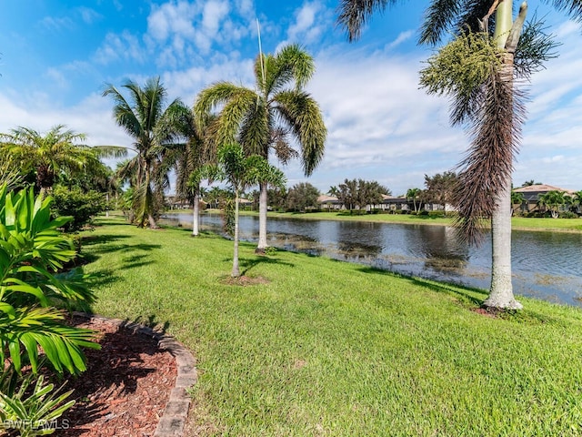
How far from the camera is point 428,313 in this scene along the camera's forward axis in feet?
16.7

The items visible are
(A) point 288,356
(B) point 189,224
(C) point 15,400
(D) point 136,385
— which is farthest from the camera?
(B) point 189,224

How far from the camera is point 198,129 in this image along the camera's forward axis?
15.3 metres

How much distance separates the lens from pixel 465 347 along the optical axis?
374 cm

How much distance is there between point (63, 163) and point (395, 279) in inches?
423

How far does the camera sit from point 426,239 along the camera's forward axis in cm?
2400

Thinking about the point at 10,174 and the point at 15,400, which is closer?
the point at 15,400

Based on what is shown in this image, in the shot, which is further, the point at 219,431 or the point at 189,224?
the point at 189,224

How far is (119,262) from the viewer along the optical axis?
7.99m

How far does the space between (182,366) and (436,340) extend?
3.27m

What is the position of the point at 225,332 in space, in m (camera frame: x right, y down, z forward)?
(-0.90, 1.58, 3.97)

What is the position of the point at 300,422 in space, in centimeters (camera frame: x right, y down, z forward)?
(8, 168, 236)

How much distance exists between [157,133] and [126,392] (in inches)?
713

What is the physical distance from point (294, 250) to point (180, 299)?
39.4 feet

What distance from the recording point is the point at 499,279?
17.6 ft

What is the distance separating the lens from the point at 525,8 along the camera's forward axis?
520 centimetres

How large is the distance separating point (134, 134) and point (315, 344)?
1942cm

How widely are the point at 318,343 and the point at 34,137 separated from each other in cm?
968

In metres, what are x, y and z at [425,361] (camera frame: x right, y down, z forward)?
(1.56, 1.66, 3.33)

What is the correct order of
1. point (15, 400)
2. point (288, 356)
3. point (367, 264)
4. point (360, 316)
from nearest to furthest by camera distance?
point (15, 400), point (288, 356), point (360, 316), point (367, 264)

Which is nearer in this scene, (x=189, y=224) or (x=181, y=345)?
(x=181, y=345)

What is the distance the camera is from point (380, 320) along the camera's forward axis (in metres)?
4.62

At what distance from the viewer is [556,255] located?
54.6 feet
